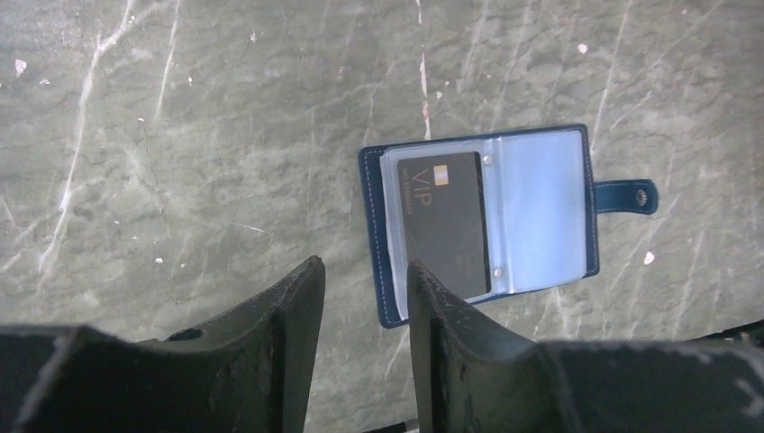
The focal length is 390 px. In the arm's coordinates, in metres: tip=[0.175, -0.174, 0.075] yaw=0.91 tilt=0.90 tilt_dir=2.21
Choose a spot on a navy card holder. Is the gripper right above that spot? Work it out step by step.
Navy card holder: at (486, 202)
Spot straight below the gripper: (328, 246)
Gap right in the image ≈ 0.091 m
Gap up in the image ≈ 0.025 m
Image right, in the arm's axes = (cos(yaw), sin(yaw)) = (cos(0.91), sin(0.91)) = (0.614, 0.790)
Image up, in the arm's axes = (-sin(yaw), cos(yaw)) = (-0.790, 0.614)
Move = gap right * image right + gap up * image up = 0.091 * (0.614, 0.790) + 0.025 * (-0.790, 0.614) = (0.036, 0.087) m
New position = tip + move = (0.175, -0.174) + (0.036, 0.087) = (0.211, -0.087) m
Length of the move = sqrt(0.036^2 + 0.087^2) = 0.094 m
Lined up (within 0.02 m)? 0.094 >= 0.02, so no
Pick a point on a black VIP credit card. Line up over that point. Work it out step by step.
Black VIP credit card: at (441, 179)
Spot straight below the gripper: (328, 246)
Gap right in the image ≈ 0.061 m
Gap up in the image ≈ 0.037 m
Image right, in the arm's axes = (cos(yaw), sin(yaw)) = (cos(0.91), sin(0.91)) = (0.614, 0.790)
Image up, in the arm's axes = (-sin(yaw), cos(yaw)) = (-0.790, 0.614)
Move = gap right * image right + gap up * image up = 0.061 * (0.614, 0.790) + 0.037 * (-0.790, 0.614) = (0.008, 0.071) m
New position = tip + move = (0.175, -0.174) + (0.008, 0.071) = (0.183, -0.103) m
Length of the move = sqrt(0.008^2 + 0.071^2) = 0.071 m
Already lined up (within 0.02 m)? 0.071 >= 0.02, so no
